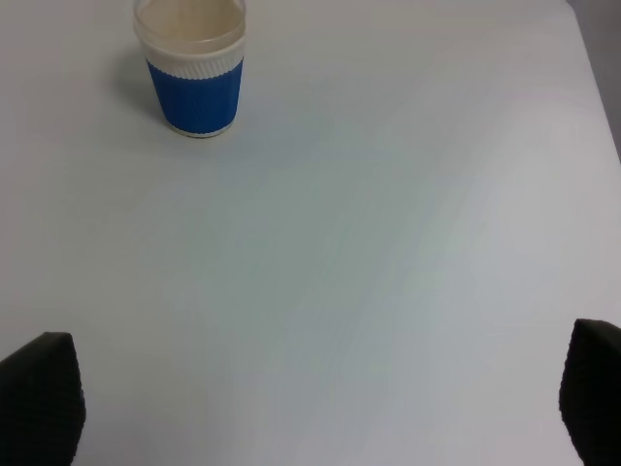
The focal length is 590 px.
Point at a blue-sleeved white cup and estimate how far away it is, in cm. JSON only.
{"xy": [191, 67], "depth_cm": 32.0}
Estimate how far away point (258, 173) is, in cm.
36.3
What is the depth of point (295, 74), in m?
0.423
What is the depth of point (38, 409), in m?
0.100
